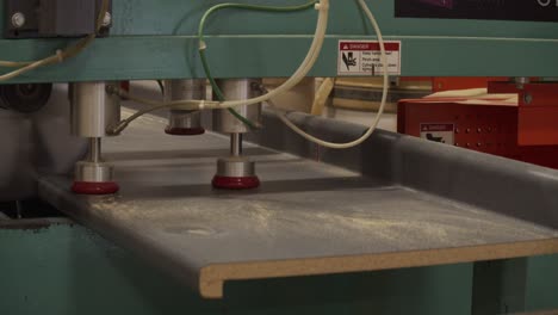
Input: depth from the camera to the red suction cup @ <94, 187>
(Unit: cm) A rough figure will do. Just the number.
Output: 229
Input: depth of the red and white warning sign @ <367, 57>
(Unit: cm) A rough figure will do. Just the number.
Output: 236
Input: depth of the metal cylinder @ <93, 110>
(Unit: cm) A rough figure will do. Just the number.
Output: 223
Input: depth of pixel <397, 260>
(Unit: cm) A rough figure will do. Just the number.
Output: 191
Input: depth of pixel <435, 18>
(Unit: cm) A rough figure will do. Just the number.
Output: 240
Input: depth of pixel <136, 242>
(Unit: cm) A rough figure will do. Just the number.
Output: 201
